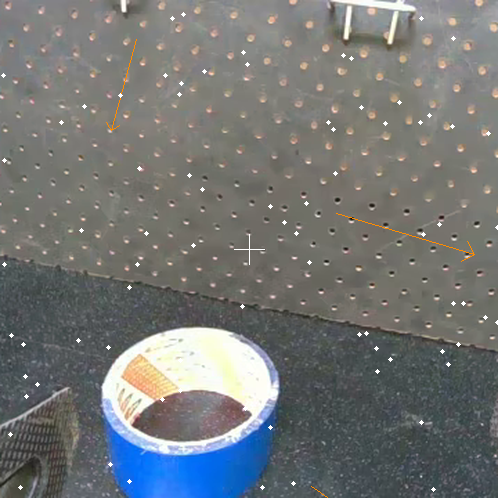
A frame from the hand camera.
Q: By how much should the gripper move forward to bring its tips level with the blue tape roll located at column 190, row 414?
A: 4.8 inches
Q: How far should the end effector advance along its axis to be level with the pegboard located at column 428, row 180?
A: 9.3 inches
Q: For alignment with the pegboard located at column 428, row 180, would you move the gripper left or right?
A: right
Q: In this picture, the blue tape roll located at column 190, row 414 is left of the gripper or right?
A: left
